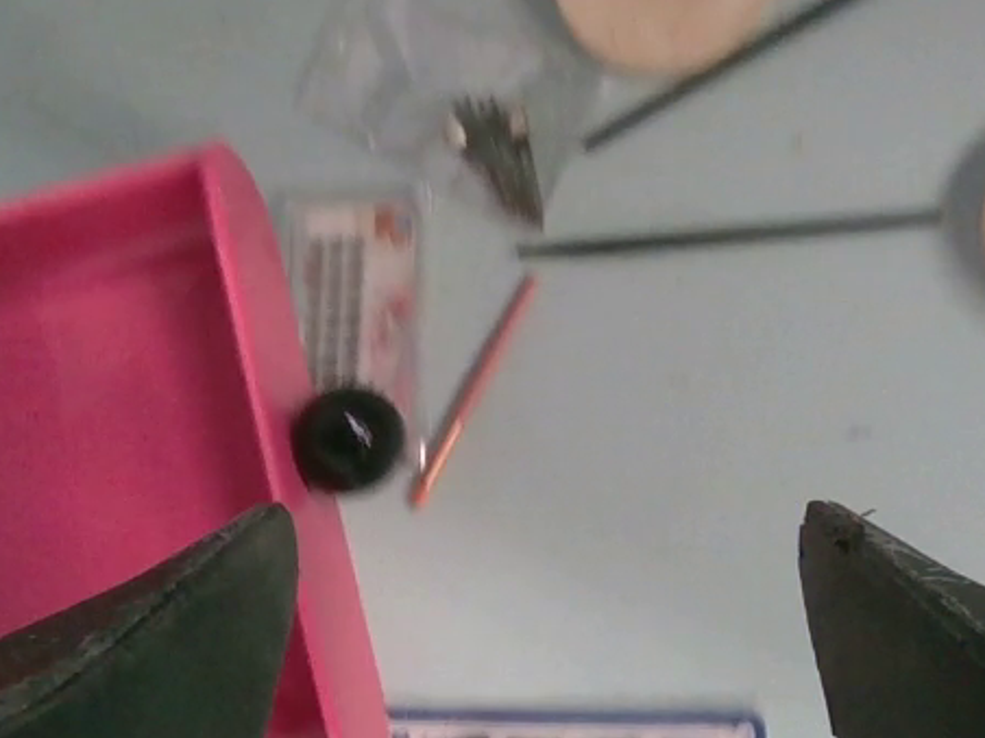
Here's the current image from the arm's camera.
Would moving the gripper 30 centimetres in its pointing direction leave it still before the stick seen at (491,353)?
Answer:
No
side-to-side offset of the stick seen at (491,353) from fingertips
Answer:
I'd say 24 millimetres left.
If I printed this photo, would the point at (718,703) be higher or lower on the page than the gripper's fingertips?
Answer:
In the photo, the point at (718,703) appears lower than the gripper's fingertips.
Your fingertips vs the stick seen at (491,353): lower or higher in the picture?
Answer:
The fingertips are lower in the picture.
